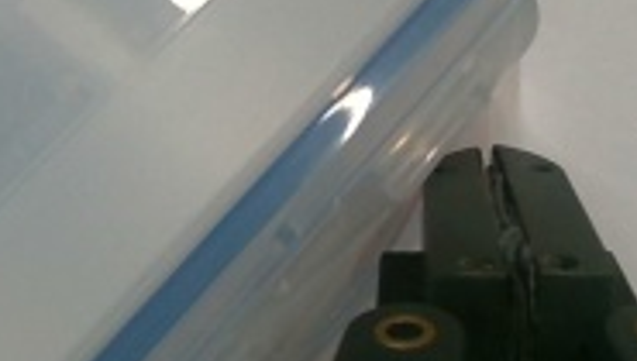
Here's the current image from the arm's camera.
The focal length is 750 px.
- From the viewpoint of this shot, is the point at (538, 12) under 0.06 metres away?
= No.
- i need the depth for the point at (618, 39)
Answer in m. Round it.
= 0.15
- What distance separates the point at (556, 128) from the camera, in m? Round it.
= 0.15
